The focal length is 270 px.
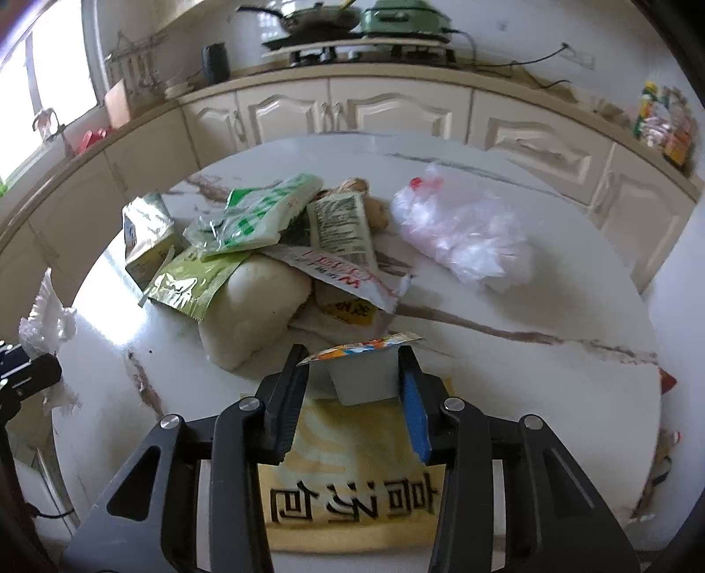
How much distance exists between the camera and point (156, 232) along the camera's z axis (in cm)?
16.1

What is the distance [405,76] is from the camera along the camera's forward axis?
0.54 meters

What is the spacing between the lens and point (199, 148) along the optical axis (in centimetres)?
102.7

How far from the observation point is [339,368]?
11.2 centimetres

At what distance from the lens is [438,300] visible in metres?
0.16

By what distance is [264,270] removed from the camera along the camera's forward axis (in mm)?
129

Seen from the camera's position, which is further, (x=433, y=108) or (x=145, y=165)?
(x=145, y=165)

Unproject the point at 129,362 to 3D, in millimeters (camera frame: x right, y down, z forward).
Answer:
(-150, 54, 136)

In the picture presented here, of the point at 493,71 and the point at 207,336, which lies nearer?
the point at 207,336

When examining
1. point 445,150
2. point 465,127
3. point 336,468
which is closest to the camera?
point 336,468

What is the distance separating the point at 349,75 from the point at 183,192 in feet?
1.92

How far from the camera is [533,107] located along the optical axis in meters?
0.44

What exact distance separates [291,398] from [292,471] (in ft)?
0.14

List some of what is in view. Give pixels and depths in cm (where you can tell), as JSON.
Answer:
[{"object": "small white plastic cup", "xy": [364, 377], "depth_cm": 11.3}, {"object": "yellow packet", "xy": [353, 481], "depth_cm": 9.1}, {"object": "clear plastic bag", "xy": [463, 238]}]

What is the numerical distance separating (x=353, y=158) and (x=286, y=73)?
63.8cm

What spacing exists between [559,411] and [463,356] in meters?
0.07

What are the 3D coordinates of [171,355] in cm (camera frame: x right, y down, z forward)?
(-11.1, 4.6, 14.0)

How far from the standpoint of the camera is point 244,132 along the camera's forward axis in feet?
2.86
